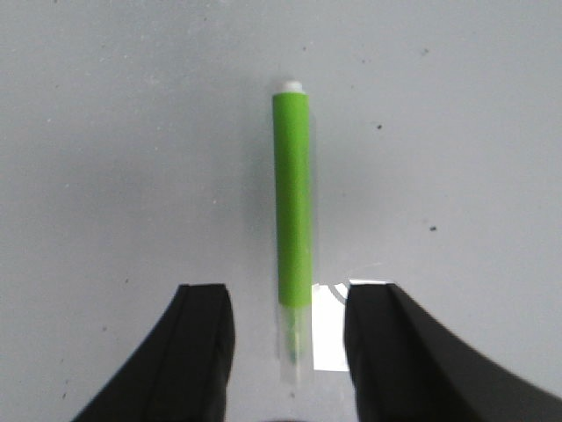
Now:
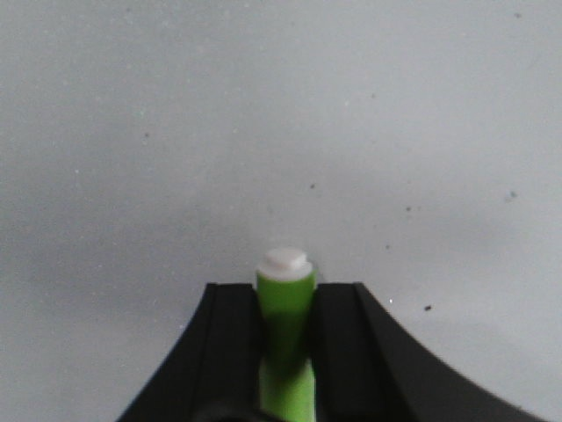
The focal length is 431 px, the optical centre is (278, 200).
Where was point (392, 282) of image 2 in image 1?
[356, 113]
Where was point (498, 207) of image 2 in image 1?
[418, 63]
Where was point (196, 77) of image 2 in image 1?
out of view
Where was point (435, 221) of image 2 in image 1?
[380, 73]
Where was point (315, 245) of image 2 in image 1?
[307, 90]
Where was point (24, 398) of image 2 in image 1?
[123, 196]
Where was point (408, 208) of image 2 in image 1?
[363, 65]
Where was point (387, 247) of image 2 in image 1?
[352, 91]
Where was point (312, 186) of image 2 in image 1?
[304, 53]
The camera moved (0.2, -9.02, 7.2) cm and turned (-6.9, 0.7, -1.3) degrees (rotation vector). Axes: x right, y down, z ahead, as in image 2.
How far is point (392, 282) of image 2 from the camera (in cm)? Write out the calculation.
Same point in image 1: (356, 113)
Lens distortion: small
Corrected for the turn = (356, 113) rotated by (6.9, -0.7, 1.3) degrees = (356, 59)
Disparity in y = 59 - 282 = -223 px
Pixels from centre = 59 - 200 = -141 px
Depth = (focal length * move down - pixels from centre * move ahead) / disparity = (431 * (-9.02) - (-141) * 7.2) / (-223) = (-3887.62 - (-1015.2)) / (-223) = -2872.42 / (-223) = 12.9 cm
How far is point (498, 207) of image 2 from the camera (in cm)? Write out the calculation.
Same point in image 1: (418, 63)
Lens distortion: small
Corrected for the turn = (418, 63) rotated by (6.9, -0.7, 1.3) degrees = (422, 7)
Disparity in y = 7 - 207 = -200 px
Pixels from centre = 7 - 200 = -193 px
Depth = (focal length * move down - pixels from centre * move ahead) / disparity = (431 * (-9.02) - (-193) * 7.2) / (-200) = (-3887.62 - (-1389.6)) / (-200) = -2498.02 / (-200) = 12.5 cm
